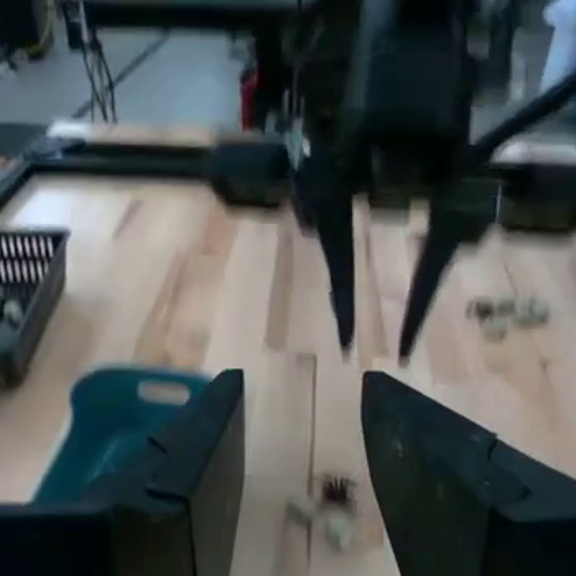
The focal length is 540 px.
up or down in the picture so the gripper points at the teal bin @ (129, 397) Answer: It's down.
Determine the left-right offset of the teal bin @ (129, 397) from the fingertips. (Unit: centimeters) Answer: Looks like 9.2 cm left.
